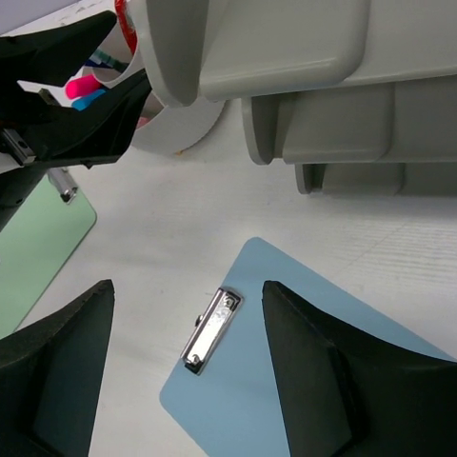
Does going left move the gripper away from the round white pen organizer at <173, 129>? Write 1 for yes and 0 for no.
0
Are the gripper's fingertips right or left of the blue clipboard at <227, 407> from this viewpoint?
left
Which way, up or down in the image, would the round white pen organizer at <173, 129> have to slide to end up at the blue clipboard at <227, 407>?
down
Will the fingertips go beyond the blue clipboard at <227, 407> if the gripper is pushed forward 55 mm? Write 1 for yes and 0 for no.
1
